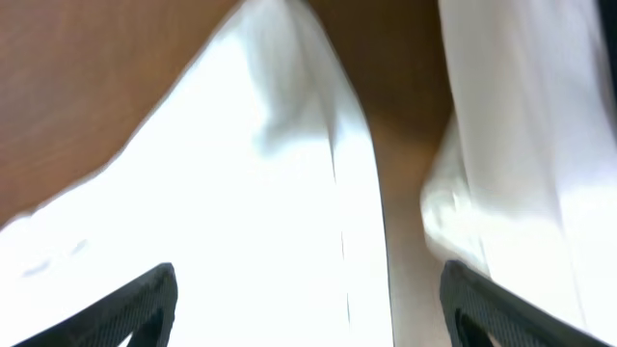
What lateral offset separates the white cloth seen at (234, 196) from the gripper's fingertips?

Estimate: 39mm left.

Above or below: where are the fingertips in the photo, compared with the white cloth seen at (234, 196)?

In the photo, the fingertips are below the white cloth seen at (234, 196).

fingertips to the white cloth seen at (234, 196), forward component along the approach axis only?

The white cloth seen at (234, 196) is 79mm ahead.

